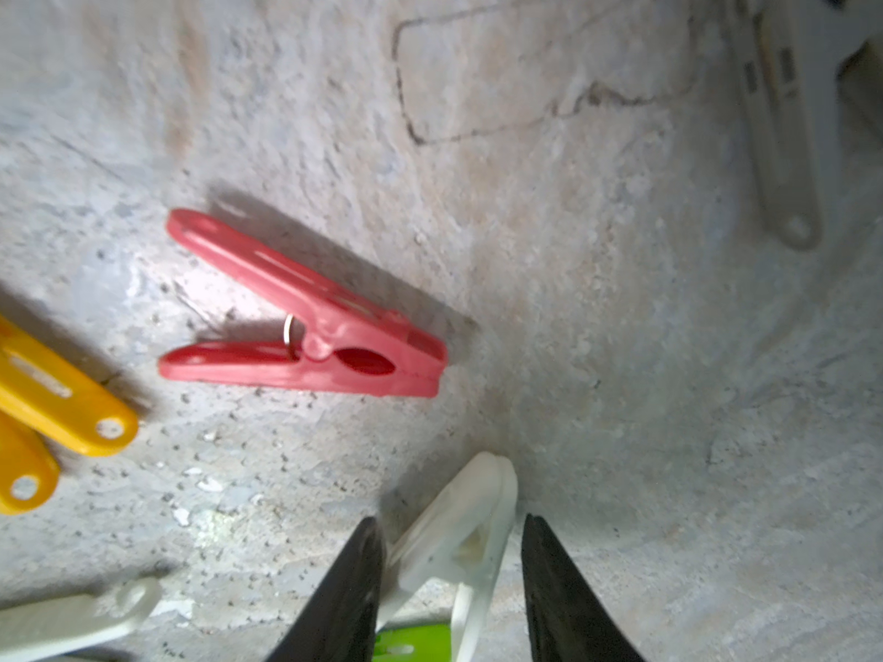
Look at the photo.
Operator: If a tape measure were stretched from the pale clothespin seen at 782,115 to the red clothespin seen at 318,337, which way would it unroll in the image, left or right?
Robot: left
Operator: If the image is turned a quarter turn clockwise, does the red clothespin seen at 318,337 end up higher or lower than the pale clothespin seen at 782,115?
Robot: higher
Operator: If the photo is rotated 90 degrees clockwise, which ends up farther left: the red clothespin seen at 318,337 or the white clothespin seen at 461,538?
Robot: the white clothespin
